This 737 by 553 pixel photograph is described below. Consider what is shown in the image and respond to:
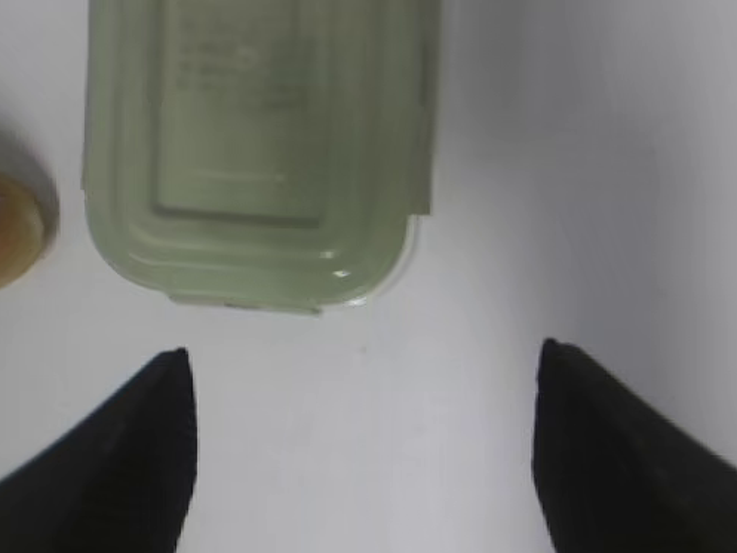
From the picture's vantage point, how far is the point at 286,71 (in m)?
0.21

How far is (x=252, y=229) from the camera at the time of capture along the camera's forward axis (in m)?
0.22

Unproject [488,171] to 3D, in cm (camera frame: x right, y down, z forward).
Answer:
(4.4, -3.8, 26.3)

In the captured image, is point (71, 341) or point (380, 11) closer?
point (380, 11)

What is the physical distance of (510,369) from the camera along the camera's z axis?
269 mm

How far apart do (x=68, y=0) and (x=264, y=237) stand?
14.2cm

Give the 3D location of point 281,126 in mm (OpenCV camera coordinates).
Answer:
(-26, -45, 216)

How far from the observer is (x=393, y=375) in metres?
0.28

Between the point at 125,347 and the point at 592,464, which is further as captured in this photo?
the point at 125,347

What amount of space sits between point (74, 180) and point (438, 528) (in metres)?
0.20

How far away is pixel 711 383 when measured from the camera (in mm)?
258

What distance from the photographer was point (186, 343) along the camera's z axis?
0.944 ft

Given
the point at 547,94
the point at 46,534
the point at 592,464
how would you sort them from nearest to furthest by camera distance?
the point at 46,534, the point at 592,464, the point at 547,94

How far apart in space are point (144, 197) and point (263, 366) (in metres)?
0.09

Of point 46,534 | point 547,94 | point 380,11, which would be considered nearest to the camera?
point 46,534

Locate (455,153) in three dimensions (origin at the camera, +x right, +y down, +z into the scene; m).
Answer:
(0.032, -0.045, 0.265)

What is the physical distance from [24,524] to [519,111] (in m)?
0.22

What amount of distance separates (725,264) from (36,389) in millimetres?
267

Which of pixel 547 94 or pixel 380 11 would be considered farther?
pixel 547 94

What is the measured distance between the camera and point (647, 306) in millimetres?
259

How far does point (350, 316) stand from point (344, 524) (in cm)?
8.0

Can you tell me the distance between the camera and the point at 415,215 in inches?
10.59

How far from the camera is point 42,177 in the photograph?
29.0 centimetres
